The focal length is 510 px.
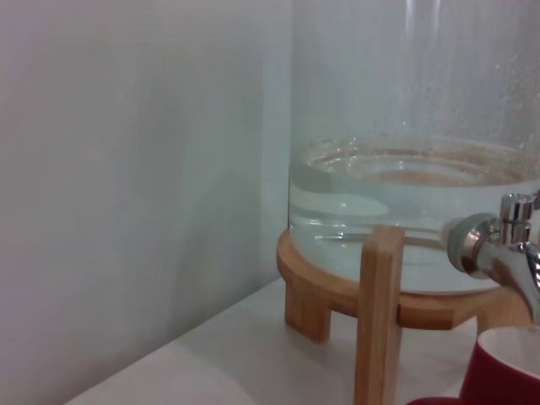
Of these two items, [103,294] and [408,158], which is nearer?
[408,158]

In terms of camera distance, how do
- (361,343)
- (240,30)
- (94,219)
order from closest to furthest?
1. (361,343)
2. (94,219)
3. (240,30)

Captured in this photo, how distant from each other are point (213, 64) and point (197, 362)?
21.7cm

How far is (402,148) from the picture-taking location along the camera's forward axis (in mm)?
263

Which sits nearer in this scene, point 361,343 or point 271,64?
point 361,343

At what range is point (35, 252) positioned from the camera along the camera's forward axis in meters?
0.302

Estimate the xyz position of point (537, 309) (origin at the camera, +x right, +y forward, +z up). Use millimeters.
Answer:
(115, 217, -44)

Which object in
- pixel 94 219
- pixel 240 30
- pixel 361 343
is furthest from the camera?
pixel 240 30

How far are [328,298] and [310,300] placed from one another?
16mm

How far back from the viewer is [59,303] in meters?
0.324

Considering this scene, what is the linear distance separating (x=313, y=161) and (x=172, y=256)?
6.19 inches

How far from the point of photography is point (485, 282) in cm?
26.6

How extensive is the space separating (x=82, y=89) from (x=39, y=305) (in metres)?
0.131

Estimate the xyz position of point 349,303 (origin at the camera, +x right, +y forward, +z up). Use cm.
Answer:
(4.3, 26.0, -5.0)

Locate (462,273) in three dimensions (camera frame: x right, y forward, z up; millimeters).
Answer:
(101, 264, -35)

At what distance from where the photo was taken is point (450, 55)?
0.822 ft

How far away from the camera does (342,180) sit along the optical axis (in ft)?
0.888

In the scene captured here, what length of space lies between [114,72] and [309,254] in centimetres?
16.1

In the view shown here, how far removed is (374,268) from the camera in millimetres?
228

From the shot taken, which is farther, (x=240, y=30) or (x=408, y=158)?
(x=240, y=30)

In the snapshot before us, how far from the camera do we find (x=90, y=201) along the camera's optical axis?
32.3 centimetres

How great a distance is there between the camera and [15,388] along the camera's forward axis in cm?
31.4

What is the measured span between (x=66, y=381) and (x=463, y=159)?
0.282 meters
